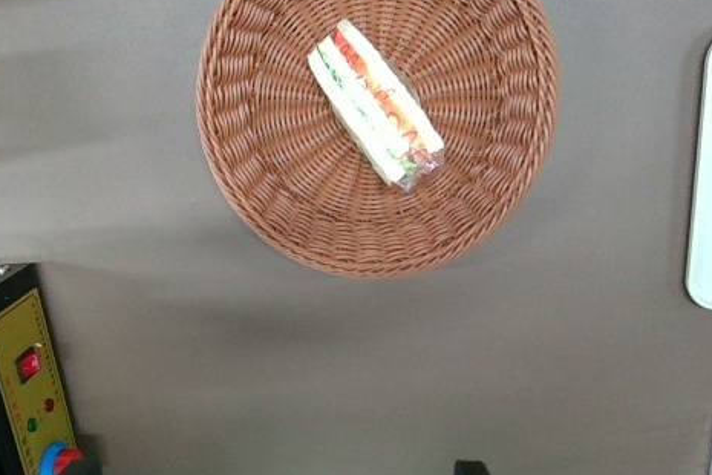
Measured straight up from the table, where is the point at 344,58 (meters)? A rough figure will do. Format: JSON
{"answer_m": 0.06}
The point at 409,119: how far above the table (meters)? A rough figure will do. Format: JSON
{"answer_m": 0.11}
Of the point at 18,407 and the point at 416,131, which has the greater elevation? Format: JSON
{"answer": "point at 416,131"}
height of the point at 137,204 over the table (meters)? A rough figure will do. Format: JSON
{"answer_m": 0.00}
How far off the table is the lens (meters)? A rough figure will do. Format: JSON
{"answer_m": 0.56}
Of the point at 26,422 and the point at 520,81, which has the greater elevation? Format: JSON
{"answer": "point at 26,422"}
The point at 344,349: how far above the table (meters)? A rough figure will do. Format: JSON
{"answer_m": 0.00}
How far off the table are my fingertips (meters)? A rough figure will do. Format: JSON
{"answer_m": 0.42}
